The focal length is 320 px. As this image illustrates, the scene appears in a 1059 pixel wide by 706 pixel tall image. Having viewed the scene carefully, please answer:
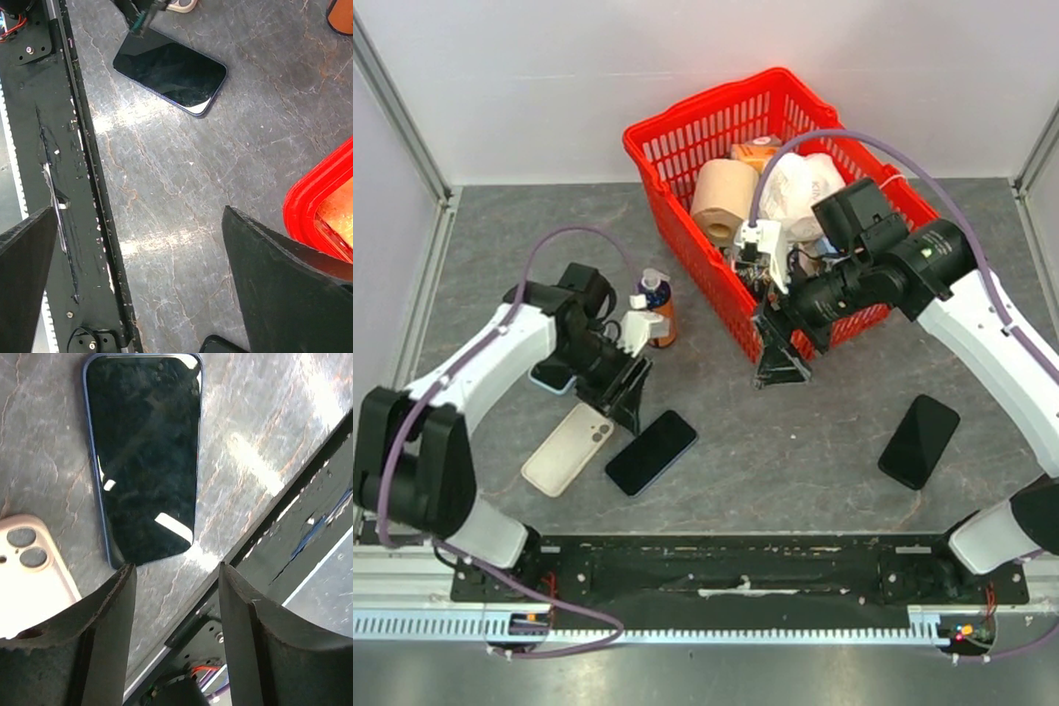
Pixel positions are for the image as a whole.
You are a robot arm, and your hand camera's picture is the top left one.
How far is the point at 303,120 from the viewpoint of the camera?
0.389 meters

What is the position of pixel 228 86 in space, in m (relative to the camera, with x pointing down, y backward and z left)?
(-0.113, -0.405, -0.064)

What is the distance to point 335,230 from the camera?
216mm

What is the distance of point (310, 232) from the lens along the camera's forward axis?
161 mm

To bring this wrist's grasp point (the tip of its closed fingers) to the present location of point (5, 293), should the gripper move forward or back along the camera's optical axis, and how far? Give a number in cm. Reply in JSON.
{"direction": "back", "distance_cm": 5.9}

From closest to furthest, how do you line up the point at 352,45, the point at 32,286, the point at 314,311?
the point at 314,311 → the point at 32,286 → the point at 352,45

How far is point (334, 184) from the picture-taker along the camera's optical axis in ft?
0.515

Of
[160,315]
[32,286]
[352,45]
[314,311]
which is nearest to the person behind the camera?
[314,311]

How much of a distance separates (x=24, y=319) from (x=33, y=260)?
2.0cm

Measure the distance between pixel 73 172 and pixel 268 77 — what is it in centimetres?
28.9

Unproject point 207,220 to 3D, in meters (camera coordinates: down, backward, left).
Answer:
(0.056, -0.415, -0.039)

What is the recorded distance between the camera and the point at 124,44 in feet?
1.392

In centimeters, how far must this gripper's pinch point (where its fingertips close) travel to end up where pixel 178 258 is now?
29.1

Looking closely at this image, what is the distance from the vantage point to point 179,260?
1.390 ft

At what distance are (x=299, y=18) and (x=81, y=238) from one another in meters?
0.400

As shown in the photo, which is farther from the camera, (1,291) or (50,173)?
(50,173)

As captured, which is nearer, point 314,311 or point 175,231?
point 314,311

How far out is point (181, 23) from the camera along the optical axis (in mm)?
414

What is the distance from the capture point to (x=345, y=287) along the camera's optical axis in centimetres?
6.5

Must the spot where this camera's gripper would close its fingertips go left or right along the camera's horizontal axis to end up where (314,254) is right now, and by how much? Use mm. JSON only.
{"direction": "right", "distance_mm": 57}

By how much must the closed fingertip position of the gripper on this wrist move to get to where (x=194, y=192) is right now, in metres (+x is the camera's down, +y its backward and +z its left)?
(0.004, -0.269, -0.040)

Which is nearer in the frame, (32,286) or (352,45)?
(32,286)

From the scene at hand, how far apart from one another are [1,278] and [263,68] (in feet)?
1.253

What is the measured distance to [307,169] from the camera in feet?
1.279

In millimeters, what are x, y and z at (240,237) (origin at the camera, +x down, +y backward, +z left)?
(24, -128, -25)

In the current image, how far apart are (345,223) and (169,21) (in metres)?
0.332
